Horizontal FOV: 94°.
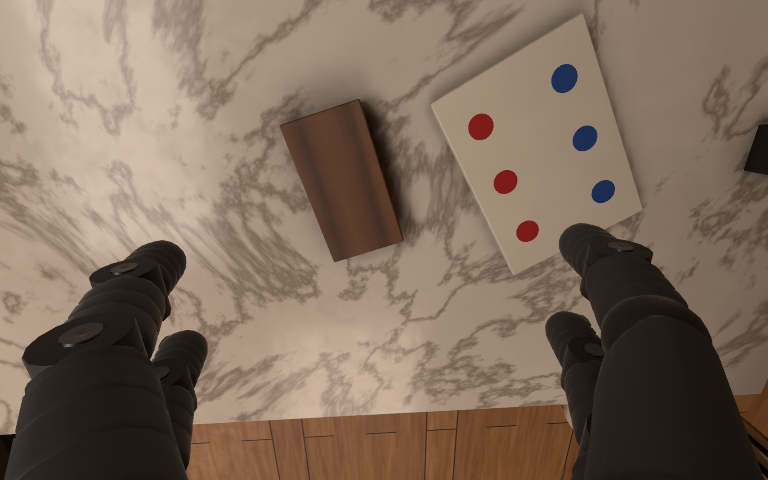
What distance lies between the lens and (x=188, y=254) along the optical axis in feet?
1.33

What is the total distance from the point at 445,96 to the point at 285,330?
329 millimetres

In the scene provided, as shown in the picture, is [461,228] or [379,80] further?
[461,228]

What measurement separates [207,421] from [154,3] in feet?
1.63

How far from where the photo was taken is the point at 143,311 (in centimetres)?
8.4

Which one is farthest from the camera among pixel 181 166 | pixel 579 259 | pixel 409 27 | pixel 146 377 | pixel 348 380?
pixel 348 380

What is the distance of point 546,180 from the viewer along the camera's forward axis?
384 millimetres

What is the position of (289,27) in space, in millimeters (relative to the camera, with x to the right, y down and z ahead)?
(-88, -197, 331)

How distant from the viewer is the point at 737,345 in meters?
0.49

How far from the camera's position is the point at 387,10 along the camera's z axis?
33.0cm

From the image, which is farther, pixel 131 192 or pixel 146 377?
pixel 131 192

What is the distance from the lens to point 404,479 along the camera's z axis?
6.166ft

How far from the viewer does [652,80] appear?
364 mm

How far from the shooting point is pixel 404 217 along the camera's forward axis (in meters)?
0.40

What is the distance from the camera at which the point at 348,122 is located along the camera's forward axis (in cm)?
33.7

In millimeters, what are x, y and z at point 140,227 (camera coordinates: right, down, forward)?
(-267, -14, 392)

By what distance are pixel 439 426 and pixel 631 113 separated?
68.30 inches

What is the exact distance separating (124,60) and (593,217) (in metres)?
0.50

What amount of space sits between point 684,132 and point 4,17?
26.36 inches

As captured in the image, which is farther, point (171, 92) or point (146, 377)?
point (171, 92)

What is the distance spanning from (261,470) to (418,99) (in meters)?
2.05

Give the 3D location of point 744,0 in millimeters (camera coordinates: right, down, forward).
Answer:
(345, -229, 342)

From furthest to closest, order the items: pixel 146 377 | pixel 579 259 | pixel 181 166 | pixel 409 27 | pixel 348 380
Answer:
1. pixel 348 380
2. pixel 181 166
3. pixel 409 27
4. pixel 579 259
5. pixel 146 377
